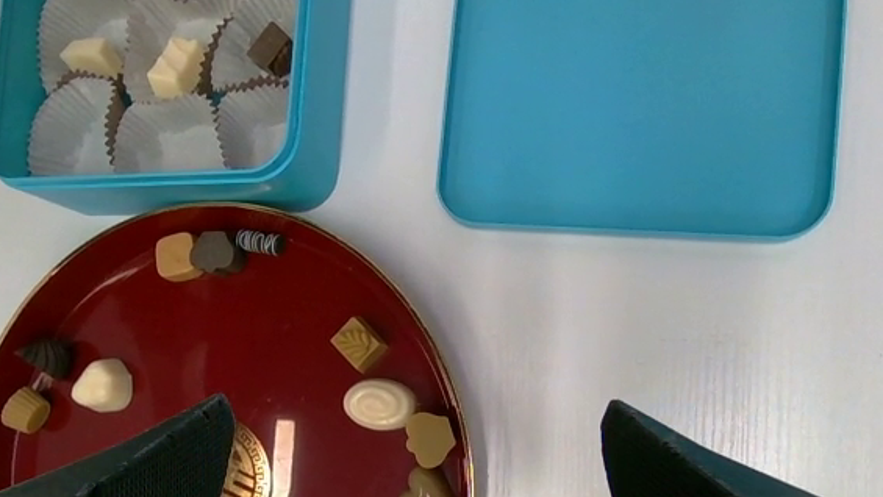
After mirroring the image top-to-bottom, is the teal box at x=296, y=180 on the right or left side? Format: JSON
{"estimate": "left"}

Which way should the gripper drift, right or left, to steer clear of the lid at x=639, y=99? Format: JSON
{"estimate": "left"}

Does the lid fall inside the right half of the frame? Format: JSON
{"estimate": "yes"}

